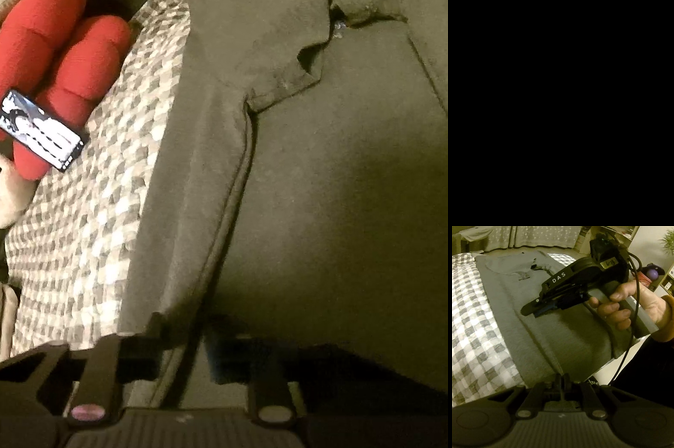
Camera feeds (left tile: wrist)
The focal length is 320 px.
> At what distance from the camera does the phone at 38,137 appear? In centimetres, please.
About 41.4 cm
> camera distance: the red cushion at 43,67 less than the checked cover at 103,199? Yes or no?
No
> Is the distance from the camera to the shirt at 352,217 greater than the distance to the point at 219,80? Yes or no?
No
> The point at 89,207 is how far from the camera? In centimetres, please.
About 31.3 cm
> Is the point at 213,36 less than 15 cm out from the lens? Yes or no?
No
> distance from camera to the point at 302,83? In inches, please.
About 6.6 in
